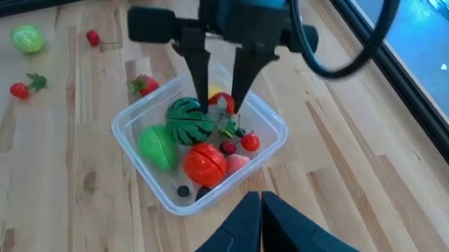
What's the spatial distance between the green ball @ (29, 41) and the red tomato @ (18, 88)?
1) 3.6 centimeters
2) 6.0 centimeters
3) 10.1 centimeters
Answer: 3)
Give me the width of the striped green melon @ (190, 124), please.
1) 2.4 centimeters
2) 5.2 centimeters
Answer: 2)
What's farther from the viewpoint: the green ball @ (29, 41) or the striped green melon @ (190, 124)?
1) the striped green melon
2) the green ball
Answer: 2)
